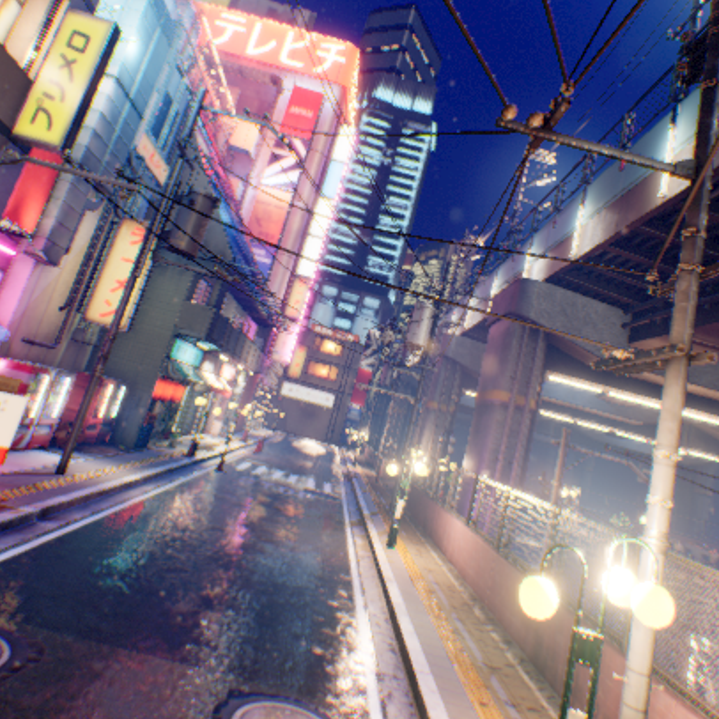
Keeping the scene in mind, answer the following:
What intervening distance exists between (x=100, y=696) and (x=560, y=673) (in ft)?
18.4

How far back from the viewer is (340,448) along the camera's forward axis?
60682 mm

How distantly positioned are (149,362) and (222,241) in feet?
16.7

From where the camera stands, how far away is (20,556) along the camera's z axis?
8.54m

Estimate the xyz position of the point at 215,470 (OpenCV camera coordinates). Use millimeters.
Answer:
(-5280, 3864, 21834)

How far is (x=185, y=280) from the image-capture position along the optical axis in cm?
2110

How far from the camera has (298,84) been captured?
4445cm

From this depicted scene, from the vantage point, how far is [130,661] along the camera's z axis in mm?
6489

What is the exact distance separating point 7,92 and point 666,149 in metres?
13.4

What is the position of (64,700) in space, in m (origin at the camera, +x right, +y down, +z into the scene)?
(-2.57, 2.92, 5.53)

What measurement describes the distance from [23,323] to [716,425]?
36.3 m

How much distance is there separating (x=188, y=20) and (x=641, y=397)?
26.6m

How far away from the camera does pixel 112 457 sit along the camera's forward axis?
17.3 m

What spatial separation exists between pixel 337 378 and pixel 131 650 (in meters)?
61.1

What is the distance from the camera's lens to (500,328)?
21.7 m

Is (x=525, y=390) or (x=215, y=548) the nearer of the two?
(x=215, y=548)

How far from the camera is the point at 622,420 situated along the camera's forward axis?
35.6 m

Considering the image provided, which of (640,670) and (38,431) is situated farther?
(38,431)

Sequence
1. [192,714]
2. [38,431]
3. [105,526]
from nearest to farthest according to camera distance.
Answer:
[192,714] < [105,526] < [38,431]

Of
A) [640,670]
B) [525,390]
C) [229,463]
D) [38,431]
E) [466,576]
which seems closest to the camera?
[640,670]

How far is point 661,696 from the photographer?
5889mm

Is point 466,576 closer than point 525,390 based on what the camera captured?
Yes

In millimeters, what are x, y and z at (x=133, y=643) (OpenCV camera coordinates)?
(-2494, 3075, 6893)
